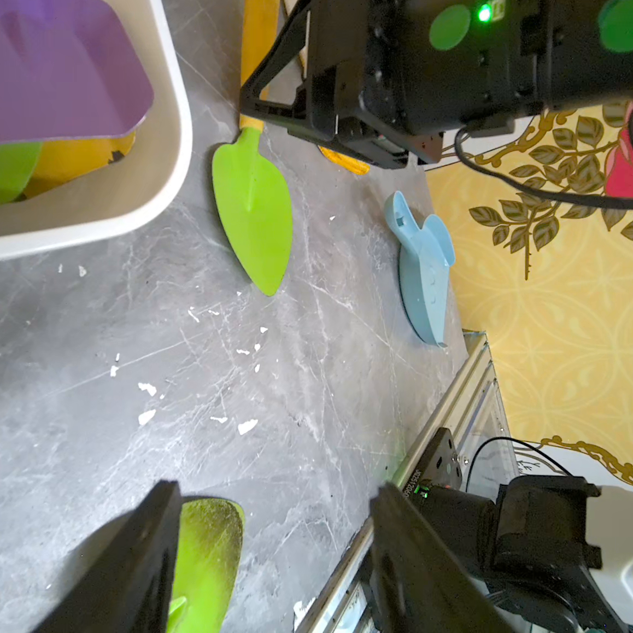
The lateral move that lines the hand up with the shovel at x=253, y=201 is 1.0 centimetres left.
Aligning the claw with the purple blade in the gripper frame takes 9.0 centimetres left and 9.9 centimetres up.
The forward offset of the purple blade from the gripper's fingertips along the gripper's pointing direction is 9.3 centimetres.
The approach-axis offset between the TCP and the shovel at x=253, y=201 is 20.2 centimetres.
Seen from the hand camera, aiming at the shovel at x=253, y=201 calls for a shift up.
